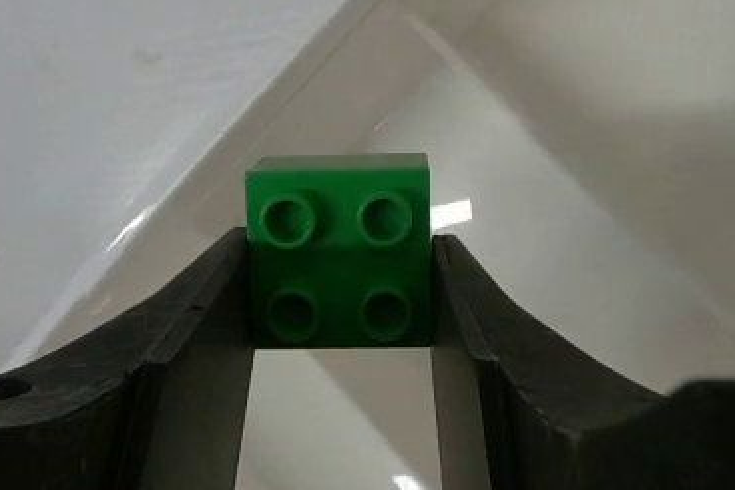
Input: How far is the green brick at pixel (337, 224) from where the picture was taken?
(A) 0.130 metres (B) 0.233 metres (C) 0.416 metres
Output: A
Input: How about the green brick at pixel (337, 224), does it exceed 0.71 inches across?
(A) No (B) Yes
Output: B
